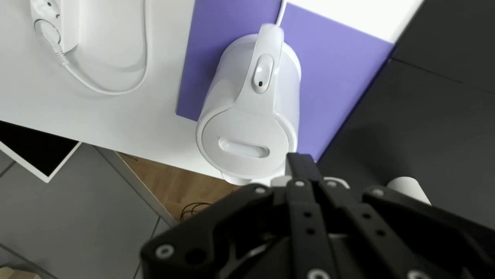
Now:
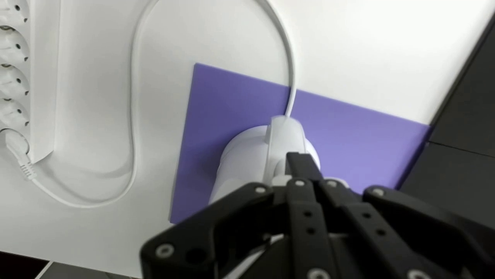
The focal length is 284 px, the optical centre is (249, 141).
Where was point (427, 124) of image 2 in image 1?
[393, 42]
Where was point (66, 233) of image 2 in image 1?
[91, 117]
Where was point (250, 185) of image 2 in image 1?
on the gripper
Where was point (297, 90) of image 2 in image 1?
[287, 3]
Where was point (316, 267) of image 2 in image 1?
on the gripper
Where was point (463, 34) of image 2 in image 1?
out of view
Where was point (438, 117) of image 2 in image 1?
[402, 37]
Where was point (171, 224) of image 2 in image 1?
[177, 115]
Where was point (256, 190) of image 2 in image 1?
on the gripper
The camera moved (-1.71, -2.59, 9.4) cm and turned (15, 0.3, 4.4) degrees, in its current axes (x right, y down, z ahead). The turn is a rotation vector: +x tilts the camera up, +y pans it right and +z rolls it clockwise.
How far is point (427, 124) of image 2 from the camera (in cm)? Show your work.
Match in image 1: (393, 42)
Lens distortion: small
Without the rotation = (393, 42) rotated by (-15, -0.3, -4.4) degrees = (378, 110)
Shift in x = 378 − 427 = -49 px
Pixels from centre = 378 − 249 = 129 px
Depth = (focal length × move right − pixels from centre × move ahead) ÷ shift = (284 × (-1.71) − 129 × 9.4) ÷ (-49) = (-485.64 − 1212.6) ÷ (-49) = -1698.24 ÷ (-49) = 34.7 cm
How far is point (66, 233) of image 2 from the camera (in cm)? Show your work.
Match in image 1: (91, 117)
Lens distortion: small
Without the rotation = (91, 117) rotated by (-15, -0.3, -4.4) degrees = (88, 205)
Shift in y = 205 − 233 = -28 px
Pixels from centre = 205 − 141 = 64 px
Depth = (focal length × move down − pixels from centre × move ahead) ÷ shift = (284 × (-2.59) − 64 × 9.4) ÷ (-28) = (-735.56 − 601.6) ÷ (-28) = -1337.16 ÷ (-28) = 47.8 cm
